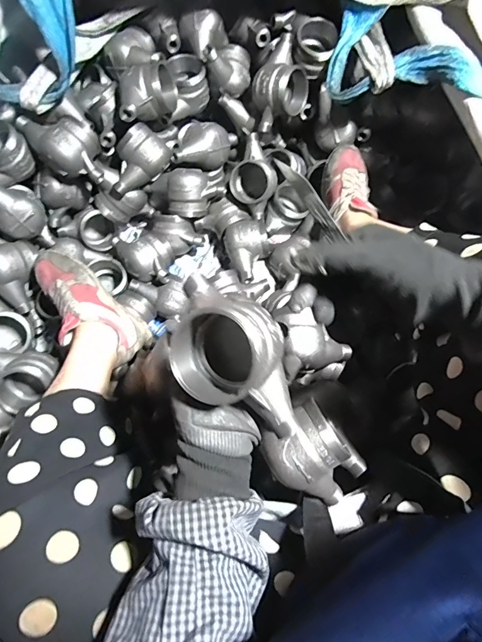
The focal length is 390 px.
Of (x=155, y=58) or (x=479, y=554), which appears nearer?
(x=479, y=554)

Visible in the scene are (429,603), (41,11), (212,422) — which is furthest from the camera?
(41,11)

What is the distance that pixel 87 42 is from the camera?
73.7cm

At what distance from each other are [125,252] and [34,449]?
424 millimetres

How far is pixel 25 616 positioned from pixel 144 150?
676 millimetres

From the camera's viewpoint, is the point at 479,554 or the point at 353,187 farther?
the point at 353,187

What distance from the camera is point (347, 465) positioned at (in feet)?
1.628

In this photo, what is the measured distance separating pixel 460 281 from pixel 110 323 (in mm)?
506

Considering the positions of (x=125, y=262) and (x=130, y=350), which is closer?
(x=130, y=350)

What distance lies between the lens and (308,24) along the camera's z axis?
0.709 m

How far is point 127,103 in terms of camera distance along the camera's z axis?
2.133 ft

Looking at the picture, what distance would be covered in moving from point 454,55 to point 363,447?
0.571 m

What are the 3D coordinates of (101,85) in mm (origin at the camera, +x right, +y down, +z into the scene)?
(-281, -475, 793)

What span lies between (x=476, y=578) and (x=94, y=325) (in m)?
0.548

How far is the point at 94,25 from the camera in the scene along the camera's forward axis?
73.3 cm

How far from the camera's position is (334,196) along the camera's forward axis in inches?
27.69

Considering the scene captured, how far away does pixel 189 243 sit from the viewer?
0.786 m

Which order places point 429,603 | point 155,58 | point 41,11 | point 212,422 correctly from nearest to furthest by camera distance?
point 429,603 → point 212,422 → point 41,11 → point 155,58

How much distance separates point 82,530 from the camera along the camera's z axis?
0.352 metres

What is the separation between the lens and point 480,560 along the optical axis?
0.222 m

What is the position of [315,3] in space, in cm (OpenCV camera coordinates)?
(16.0, -68.3, 84.2)

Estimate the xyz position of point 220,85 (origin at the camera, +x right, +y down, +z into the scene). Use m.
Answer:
(-0.039, -0.452, 0.753)

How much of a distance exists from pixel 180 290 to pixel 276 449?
413mm
